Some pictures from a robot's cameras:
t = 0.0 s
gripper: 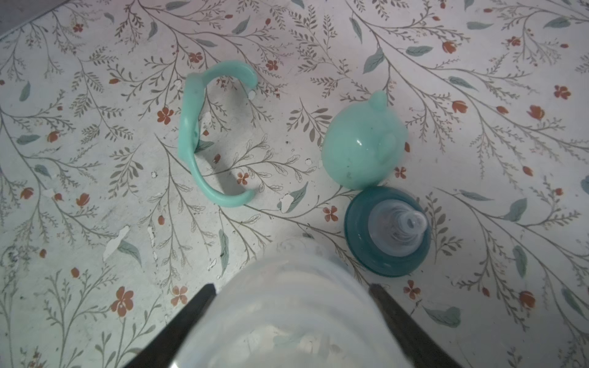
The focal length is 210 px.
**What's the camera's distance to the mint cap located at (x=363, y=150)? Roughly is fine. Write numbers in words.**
Fifteen centimetres

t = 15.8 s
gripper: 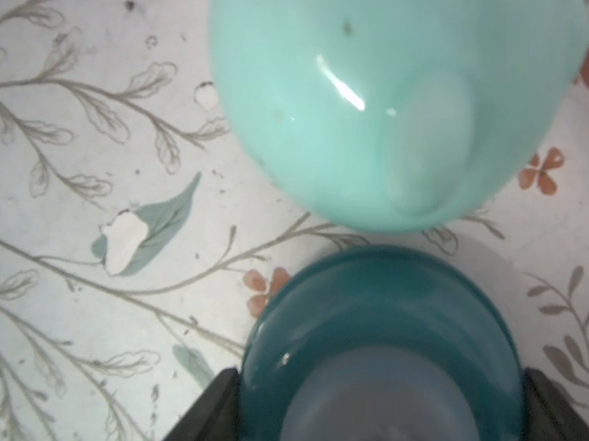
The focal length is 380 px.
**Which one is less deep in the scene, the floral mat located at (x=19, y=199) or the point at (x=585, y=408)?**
The point at (x=585, y=408)

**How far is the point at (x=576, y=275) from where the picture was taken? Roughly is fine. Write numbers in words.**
Eight centimetres

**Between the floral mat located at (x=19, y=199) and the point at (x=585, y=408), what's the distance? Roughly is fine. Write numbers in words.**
Sixteen centimetres

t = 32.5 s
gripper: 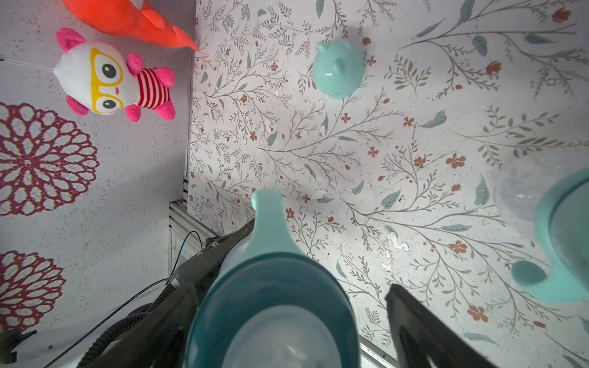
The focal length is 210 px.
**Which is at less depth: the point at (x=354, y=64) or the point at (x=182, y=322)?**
The point at (x=182, y=322)

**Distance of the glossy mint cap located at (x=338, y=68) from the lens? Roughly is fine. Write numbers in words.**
Twenty-six centimetres

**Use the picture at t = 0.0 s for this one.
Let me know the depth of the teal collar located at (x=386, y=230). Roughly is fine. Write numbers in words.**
Fifteen centimetres

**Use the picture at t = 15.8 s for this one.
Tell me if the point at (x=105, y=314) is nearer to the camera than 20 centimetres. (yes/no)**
Yes

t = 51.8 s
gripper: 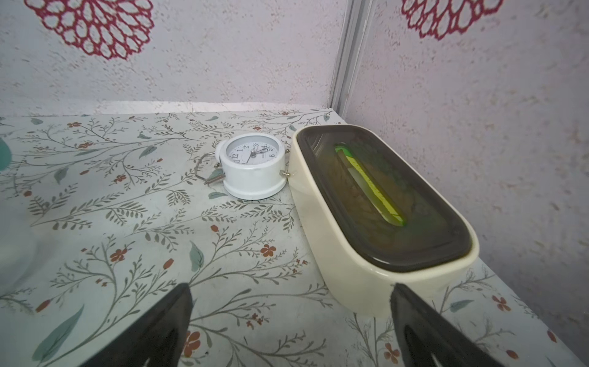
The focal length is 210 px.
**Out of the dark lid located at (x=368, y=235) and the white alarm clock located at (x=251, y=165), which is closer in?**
The dark lid

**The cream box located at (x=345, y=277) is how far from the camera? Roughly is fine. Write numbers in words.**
Fifteen centimetres

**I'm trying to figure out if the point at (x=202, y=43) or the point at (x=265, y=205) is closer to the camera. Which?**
The point at (x=265, y=205)

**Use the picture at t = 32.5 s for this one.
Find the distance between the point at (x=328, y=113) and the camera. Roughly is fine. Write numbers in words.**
Thirty-two centimetres

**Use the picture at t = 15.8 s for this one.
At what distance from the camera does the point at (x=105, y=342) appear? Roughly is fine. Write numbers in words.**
Twelve centimetres

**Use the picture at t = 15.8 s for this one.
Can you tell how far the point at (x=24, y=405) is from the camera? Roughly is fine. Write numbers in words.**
Thirteen centimetres

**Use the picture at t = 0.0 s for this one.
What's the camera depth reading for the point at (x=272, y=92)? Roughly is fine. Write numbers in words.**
Twenty-two centimetres

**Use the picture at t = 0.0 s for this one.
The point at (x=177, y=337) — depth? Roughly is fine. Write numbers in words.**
Seven centimetres

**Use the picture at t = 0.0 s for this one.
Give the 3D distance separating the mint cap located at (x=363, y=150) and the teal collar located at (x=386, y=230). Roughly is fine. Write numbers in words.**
Six centimetres

